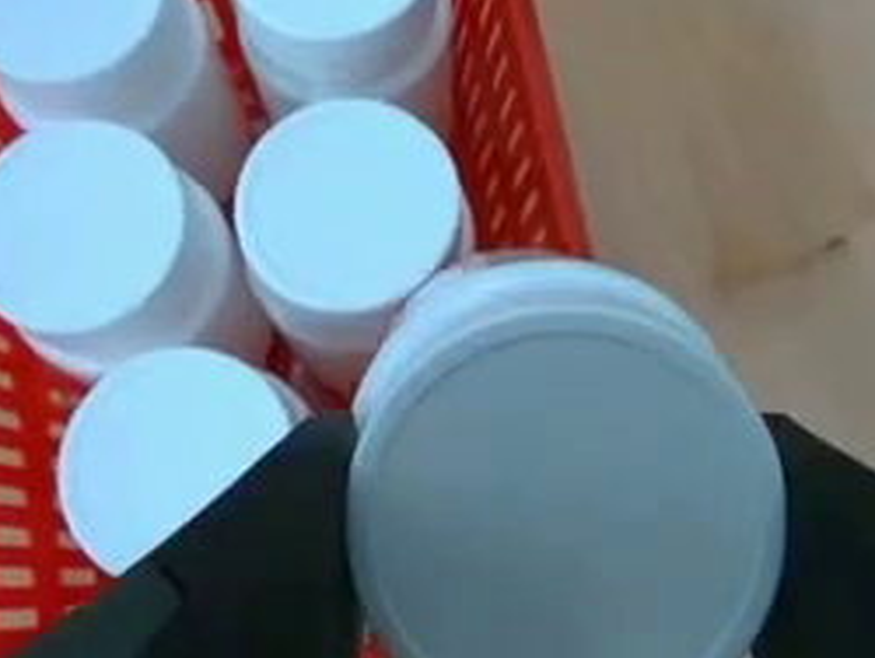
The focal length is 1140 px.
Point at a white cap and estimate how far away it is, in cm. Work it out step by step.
Position in the image: (180, 418)
Opposite edges: (72, 527), (238, 362)
Size in the image = sqrt((238 - 72)**2 + (527 - 362)**2) = 234 px
Real size ~ 3.3 cm
Distance = focal length * real size / size in the image = 1140 * 3.3 / 234 = 16.1 cm
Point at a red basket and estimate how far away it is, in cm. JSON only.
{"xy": [8, 572], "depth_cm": 18.8}
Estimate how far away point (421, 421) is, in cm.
8.8
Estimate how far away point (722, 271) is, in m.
0.249
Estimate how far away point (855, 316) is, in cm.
24.5
